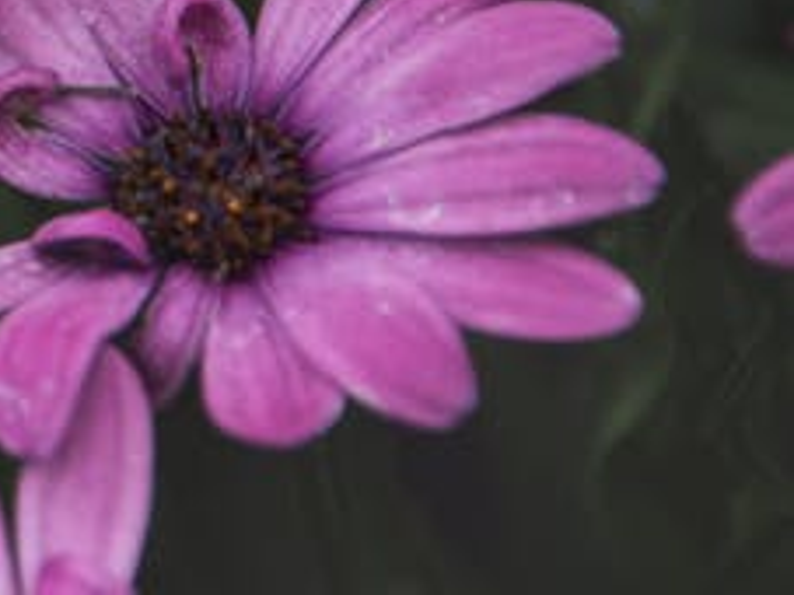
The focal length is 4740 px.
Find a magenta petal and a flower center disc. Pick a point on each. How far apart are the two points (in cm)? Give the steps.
Magenta petal: pixel (494, 180), depth ≈ 29.5 cm
Flower center disc: pixel (215, 194), depth ≈ 31.4 cm
Offset across the image ≈ 1.6 cm
Depth offset = 31.4 − 29.5 = 1.9 cm
Straight-line distance = √(offset across the image² + depth offset²) = √(1.6² + 1.9²) = 2.5 cm
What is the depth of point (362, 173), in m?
0.310
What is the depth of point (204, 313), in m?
0.303
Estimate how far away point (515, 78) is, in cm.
30.0
